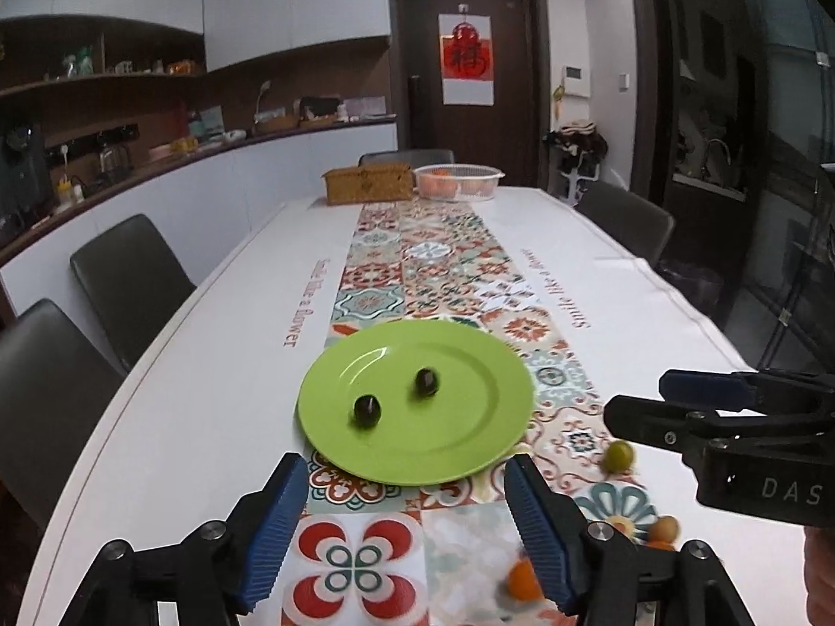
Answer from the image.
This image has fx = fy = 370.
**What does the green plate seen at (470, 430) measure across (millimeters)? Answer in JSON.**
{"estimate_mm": 217}

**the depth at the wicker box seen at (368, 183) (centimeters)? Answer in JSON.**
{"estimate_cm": 94.7}

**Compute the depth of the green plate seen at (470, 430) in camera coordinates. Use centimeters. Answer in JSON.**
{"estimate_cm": 31.0}

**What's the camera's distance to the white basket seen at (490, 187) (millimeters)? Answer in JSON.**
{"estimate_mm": 932}

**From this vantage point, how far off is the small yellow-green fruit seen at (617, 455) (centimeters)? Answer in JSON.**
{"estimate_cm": 25.8}

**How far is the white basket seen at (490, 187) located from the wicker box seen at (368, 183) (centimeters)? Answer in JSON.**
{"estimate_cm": 34.8}

